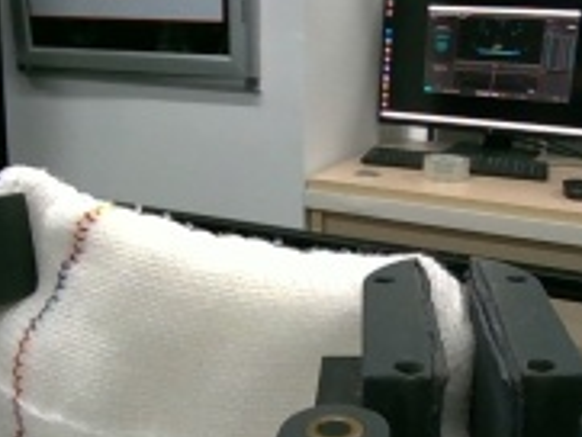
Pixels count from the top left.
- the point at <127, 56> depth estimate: 5.3 feet.
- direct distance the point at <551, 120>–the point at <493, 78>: 0.6 feet.
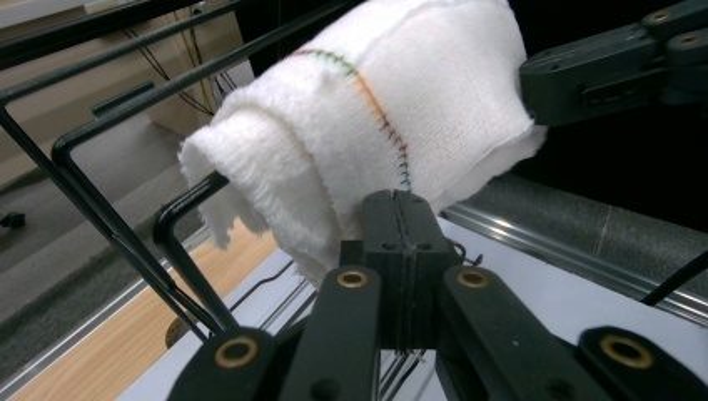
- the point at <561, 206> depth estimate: 4.1 feet.
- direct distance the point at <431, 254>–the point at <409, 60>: 0.2 feet.
